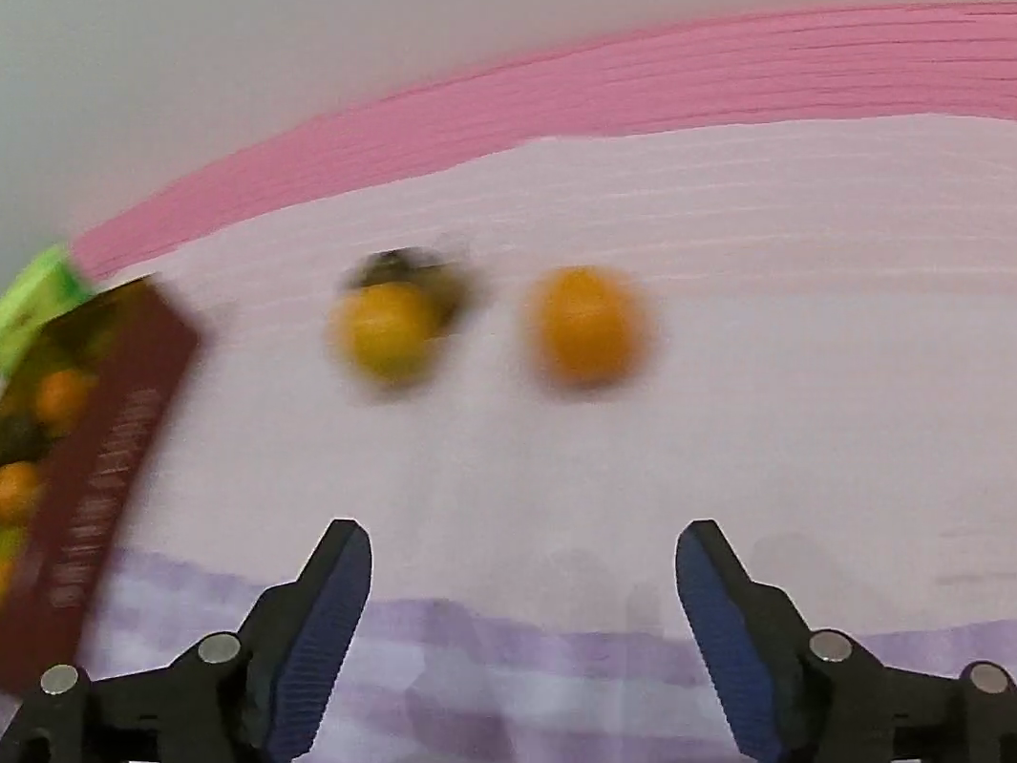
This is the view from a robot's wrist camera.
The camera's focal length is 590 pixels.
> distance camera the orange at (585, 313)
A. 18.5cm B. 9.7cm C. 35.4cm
A
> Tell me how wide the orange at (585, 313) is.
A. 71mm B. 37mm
B
